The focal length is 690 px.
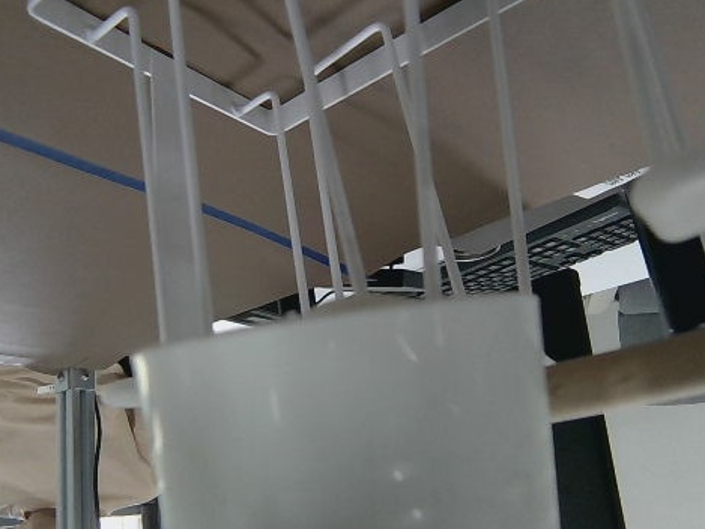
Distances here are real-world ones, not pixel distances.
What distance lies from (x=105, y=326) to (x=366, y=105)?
392 mm

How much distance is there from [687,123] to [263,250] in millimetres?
286

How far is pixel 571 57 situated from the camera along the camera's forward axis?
1.103 ft

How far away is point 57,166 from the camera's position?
359 mm

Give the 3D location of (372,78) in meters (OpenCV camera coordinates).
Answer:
(0.008, -0.082, 0.308)

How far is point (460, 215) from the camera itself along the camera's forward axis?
50.2cm

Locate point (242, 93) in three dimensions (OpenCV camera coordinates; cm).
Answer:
(-5.1, -8.0, 32.4)

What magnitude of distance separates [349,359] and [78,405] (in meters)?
0.712

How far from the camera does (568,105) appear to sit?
0.378m

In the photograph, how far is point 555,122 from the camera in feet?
1.291

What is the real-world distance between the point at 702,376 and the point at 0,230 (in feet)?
1.309

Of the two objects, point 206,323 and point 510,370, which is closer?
point 510,370

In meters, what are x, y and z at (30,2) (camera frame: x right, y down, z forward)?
(-0.111, -0.090, 0.235)

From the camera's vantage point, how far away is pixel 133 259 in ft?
1.614

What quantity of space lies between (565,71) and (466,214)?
0.166m

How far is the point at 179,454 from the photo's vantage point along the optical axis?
12.3 centimetres

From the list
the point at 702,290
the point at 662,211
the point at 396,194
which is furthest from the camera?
the point at 702,290

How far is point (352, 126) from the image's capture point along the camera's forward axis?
36.6cm

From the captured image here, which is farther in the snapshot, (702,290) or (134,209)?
(702,290)

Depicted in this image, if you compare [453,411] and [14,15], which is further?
[14,15]

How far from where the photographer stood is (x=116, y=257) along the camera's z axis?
1.589ft

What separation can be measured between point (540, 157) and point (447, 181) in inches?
2.27

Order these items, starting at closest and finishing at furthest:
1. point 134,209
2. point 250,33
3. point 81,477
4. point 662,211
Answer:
point 662,211, point 250,33, point 134,209, point 81,477
